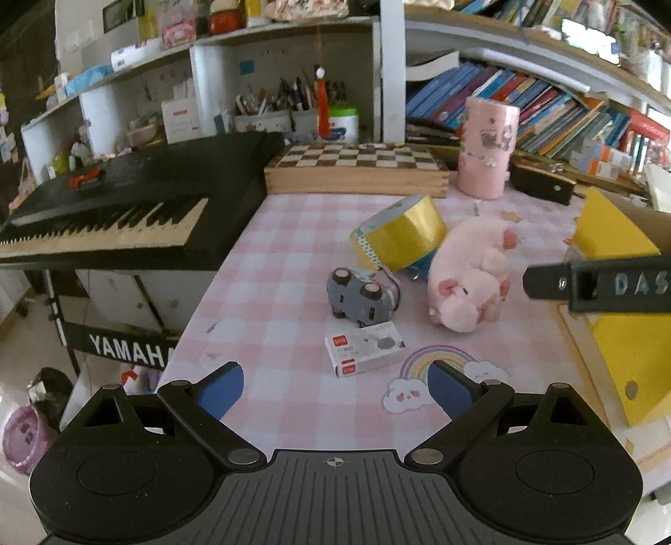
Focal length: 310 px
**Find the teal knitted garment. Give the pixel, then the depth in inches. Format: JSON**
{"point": null, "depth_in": null}

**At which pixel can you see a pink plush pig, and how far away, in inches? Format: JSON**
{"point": [470, 281], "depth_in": 9.2}

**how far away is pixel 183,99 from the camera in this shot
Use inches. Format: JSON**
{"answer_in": 23.4}

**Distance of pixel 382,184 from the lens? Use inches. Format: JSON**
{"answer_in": 18.0}

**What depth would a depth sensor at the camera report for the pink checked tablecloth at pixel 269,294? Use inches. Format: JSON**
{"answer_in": 12.1}

